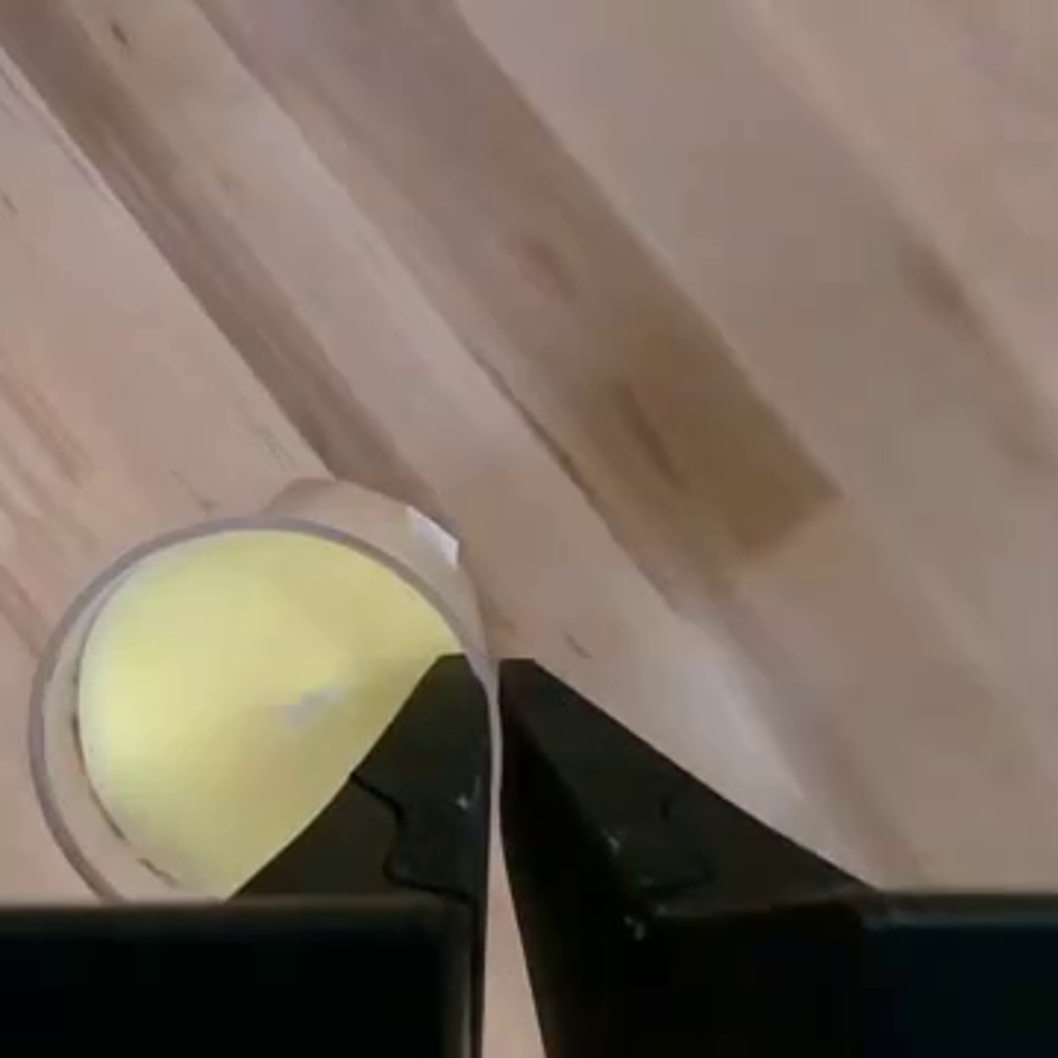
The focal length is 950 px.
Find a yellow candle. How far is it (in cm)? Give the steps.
Position in the image: (265, 642)
Edge pixels: (114, 821), (347, 548)
Size in the image = sqrt((347 - 114)^2 + (821 - 548)^2) = 359 px
Physical size: about 4.2 cm
Distance from the camera = focal length * physical size / size in the image = 950 * 4.2 / 359 = 11.1 cm
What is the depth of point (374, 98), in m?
0.214
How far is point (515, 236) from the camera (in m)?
0.211
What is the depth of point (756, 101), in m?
0.196
